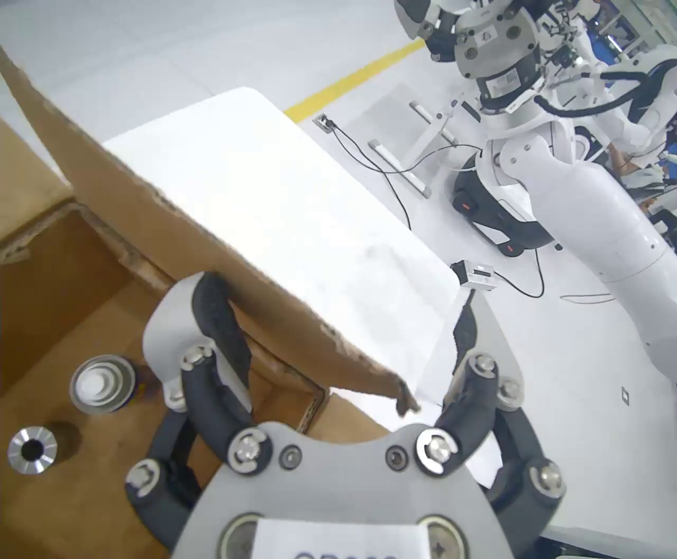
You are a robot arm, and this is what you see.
I want to know how far the silver-topped can at (102, 384) is from the camera. (in millimeters)

173 millimeters

How far is the silver-topped can at (102, 384) located from the point at (344, 548) (millimeters)?

221 millimeters

For this photo, is the point at (448, 205) or the point at (367, 427) closer to the camera?

the point at (367, 427)

Find the distance between the point at (220, 107) and the camera. (in millimeters)

433 millimeters

Tell me how far into the scene the point at (125, 88) sits, measured from the camera. (in millimeters)

1006 millimeters

Tell me the distance from the viewpoint to the point at (247, 200). (in millimeters)

393 millimeters

